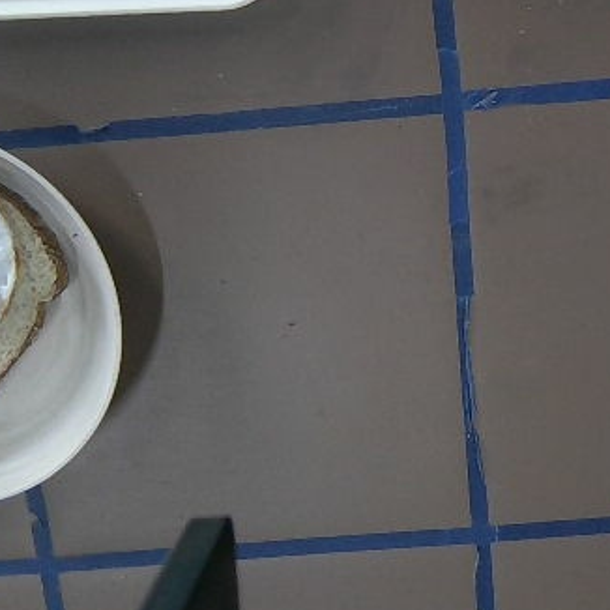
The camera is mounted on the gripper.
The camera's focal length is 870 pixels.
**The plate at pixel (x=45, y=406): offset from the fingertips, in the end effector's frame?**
Left by 21.8cm, down by 7.6cm, forward by 29.6cm

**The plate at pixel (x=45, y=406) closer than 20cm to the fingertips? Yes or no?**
No

